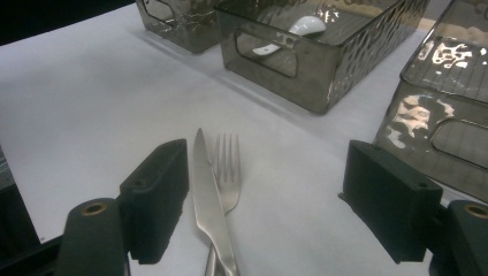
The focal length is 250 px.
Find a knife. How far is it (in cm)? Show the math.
Location: (208, 211)
Edges: (195, 208), (220, 202)
Apparent size = √((220 − 195)² + (208 − 202)²) = 26 px
Actual size ≈ 1.9 cm
Depth = focal length × actual size ÷ apparent size = 250 × 1.9 ÷ 26 = 18.3 cm
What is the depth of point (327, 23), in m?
0.392
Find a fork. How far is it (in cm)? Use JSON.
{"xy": [226, 163], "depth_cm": 22.2}
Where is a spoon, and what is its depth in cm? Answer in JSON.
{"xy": [309, 25], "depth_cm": 35.6}
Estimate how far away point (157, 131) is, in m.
0.256
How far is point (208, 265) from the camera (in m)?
0.164
